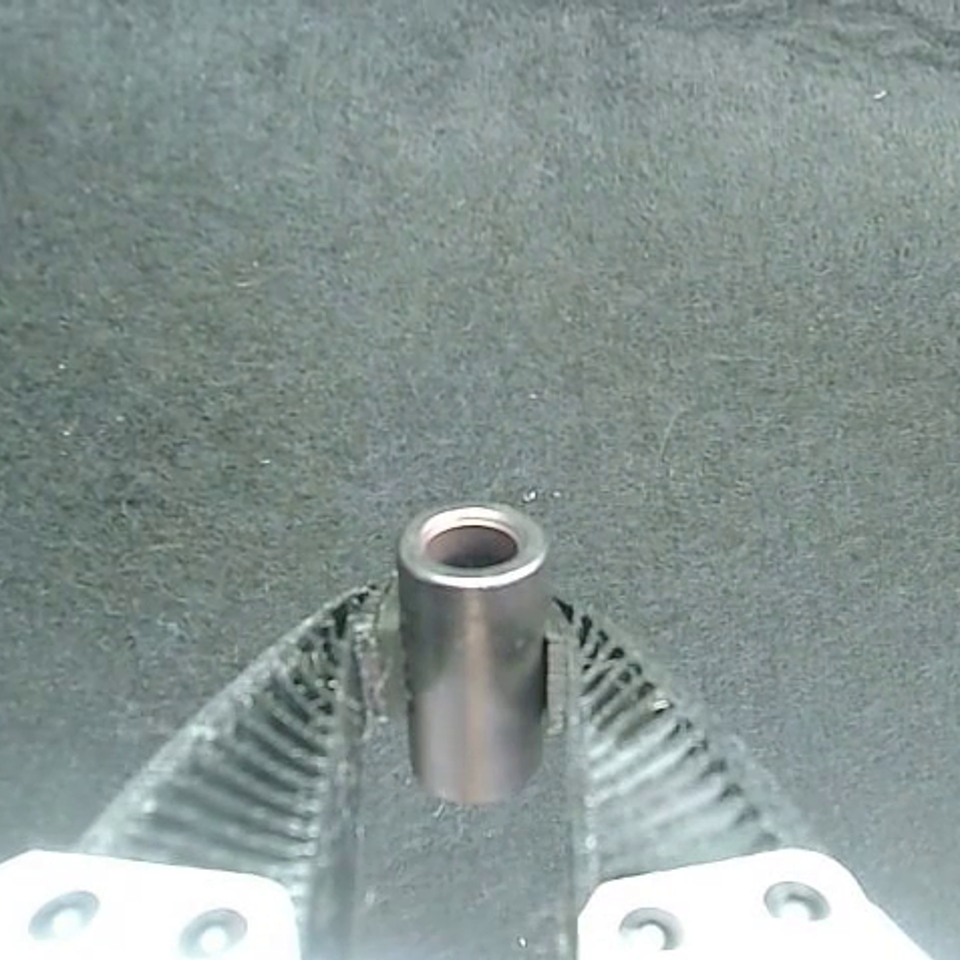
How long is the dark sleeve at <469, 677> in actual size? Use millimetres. About 40 mm
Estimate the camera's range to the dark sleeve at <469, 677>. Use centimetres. About 11.4 cm
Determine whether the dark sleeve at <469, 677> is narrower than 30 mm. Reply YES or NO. YES
